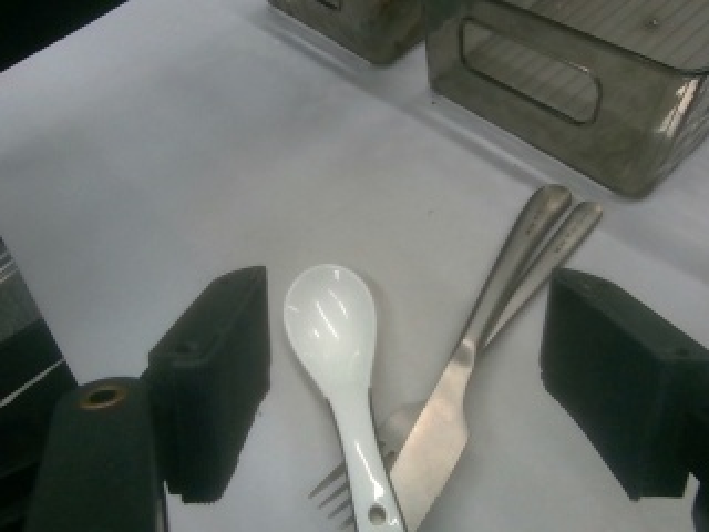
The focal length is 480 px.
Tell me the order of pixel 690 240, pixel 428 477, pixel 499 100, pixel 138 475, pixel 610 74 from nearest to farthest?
pixel 138 475, pixel 428 477, pixel 610 74, pixel 690 240, pixel 499 100

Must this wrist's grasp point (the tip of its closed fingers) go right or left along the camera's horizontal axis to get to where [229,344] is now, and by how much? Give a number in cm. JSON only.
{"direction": "left", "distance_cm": 3.0}

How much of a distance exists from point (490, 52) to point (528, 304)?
0.166 m

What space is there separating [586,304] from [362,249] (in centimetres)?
17.7

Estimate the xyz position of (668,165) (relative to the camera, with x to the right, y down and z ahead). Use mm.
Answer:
(150, -48, 226)

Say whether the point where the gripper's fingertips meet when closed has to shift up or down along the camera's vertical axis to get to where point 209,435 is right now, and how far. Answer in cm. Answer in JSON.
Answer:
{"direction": "down", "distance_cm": 1.8}

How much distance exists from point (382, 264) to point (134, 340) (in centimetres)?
13.6

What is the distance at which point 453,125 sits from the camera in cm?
29.0

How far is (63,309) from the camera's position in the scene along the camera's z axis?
0.274 m

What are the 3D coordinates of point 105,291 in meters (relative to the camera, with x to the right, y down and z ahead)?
(-0.142, 0.015, 0.276)

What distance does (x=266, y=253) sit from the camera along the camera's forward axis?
26.7cm

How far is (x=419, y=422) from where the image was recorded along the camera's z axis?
18.8cm

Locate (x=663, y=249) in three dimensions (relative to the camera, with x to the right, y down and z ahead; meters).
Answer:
(0.145, -0.008, 0.223)

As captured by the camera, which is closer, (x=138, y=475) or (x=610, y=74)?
(x=138, y=475)

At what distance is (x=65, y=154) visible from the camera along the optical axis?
13.74 inches

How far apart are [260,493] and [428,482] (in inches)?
2.89

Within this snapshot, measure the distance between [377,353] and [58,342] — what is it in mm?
176

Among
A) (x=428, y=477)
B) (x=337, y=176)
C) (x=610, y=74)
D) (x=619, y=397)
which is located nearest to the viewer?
(x=619, y=397)

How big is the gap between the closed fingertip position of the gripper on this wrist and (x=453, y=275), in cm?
13.1

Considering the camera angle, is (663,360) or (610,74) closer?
(663,360)

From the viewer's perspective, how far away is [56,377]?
320 millimetres

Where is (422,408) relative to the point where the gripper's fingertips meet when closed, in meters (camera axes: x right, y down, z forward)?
(0.017, 0.052, 0.084)

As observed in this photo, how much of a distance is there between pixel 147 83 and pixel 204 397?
14.73 inches

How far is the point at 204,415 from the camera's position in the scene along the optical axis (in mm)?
69

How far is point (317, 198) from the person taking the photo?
0.281 m

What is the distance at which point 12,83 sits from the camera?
41.1cm
